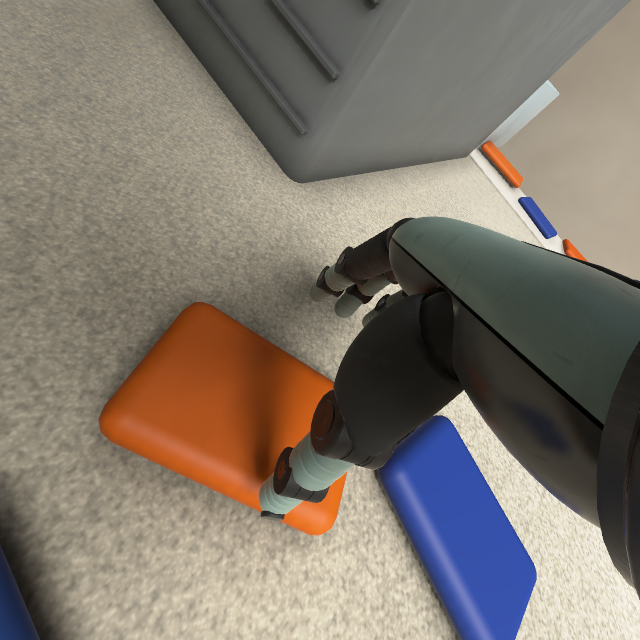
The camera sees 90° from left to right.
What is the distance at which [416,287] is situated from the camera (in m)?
0.091

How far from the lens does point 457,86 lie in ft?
1.188

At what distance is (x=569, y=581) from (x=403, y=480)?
21.4 centimetres

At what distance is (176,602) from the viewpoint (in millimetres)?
135

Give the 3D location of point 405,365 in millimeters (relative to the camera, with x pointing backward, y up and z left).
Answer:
(-76, -11, -20)

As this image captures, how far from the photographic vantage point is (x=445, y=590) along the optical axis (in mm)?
187

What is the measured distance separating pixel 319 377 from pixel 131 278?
12.7cm

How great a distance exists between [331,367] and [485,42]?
35.8cm

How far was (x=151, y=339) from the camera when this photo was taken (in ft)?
0.582

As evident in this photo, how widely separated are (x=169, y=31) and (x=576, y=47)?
638 mm

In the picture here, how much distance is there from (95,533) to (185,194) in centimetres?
21.1

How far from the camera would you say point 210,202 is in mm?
247

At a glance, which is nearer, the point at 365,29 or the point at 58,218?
the point at 58,218

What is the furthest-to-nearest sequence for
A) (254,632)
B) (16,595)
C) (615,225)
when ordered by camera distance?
(615,225)
(254,632)
(16,595)

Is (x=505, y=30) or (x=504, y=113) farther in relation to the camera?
(x=504, y=113)

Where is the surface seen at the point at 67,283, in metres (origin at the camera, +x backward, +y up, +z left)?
(-0.168, 0.019, 0.134)

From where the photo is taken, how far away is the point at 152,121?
0.830 feet

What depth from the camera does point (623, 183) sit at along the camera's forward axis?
144.3 cm

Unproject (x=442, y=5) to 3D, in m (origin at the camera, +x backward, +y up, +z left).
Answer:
(-0.228, 0.227, -0.088)

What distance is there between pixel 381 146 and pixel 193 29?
8.77 inches

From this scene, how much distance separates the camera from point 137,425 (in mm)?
136

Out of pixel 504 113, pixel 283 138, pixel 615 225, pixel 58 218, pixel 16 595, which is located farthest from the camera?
pixel 615 225

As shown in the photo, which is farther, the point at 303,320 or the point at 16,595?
the point at 303,320
